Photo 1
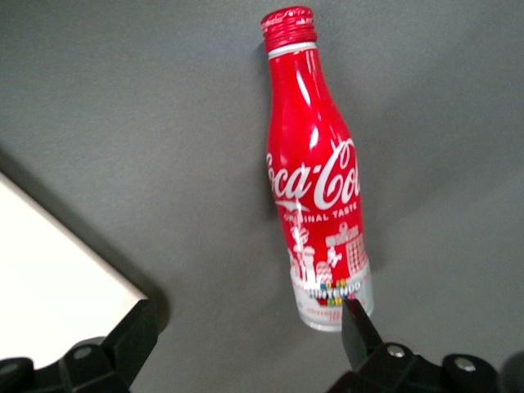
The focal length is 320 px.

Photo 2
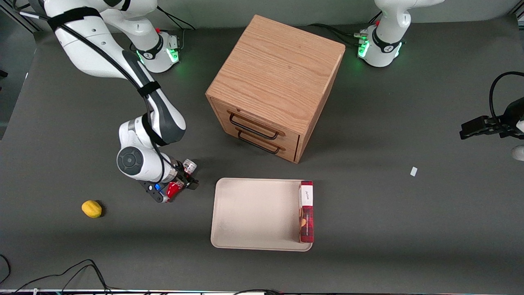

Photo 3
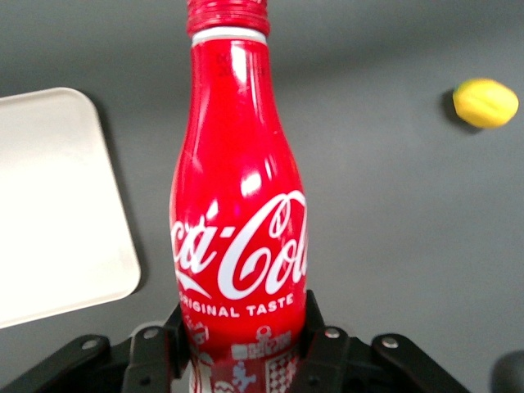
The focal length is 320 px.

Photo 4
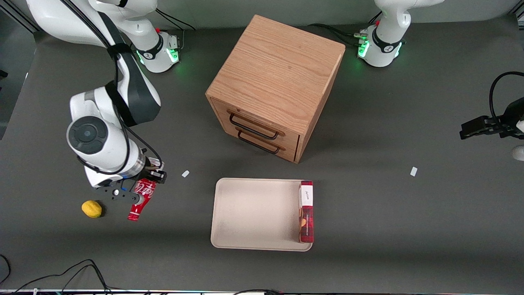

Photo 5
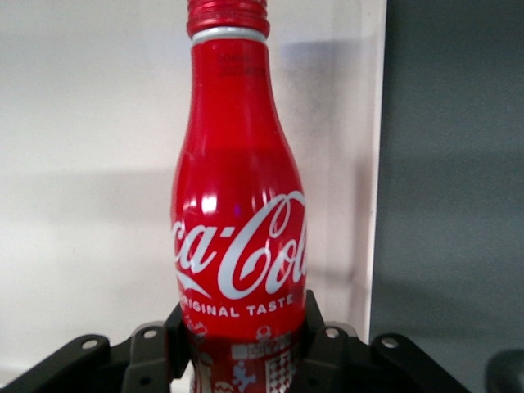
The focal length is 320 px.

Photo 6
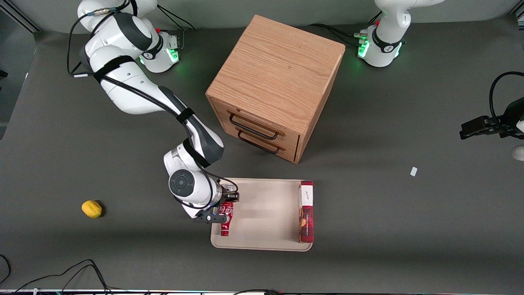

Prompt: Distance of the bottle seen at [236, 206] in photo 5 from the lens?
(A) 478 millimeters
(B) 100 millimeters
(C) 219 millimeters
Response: B

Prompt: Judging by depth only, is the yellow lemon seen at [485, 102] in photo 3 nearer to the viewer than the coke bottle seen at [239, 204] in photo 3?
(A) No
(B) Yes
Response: A

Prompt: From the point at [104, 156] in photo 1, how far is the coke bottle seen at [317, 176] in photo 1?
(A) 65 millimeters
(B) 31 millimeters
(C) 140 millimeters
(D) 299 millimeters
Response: C

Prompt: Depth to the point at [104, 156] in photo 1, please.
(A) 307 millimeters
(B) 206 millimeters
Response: B

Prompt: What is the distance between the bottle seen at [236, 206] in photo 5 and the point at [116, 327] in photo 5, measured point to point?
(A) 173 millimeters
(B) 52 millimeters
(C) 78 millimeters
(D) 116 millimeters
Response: A

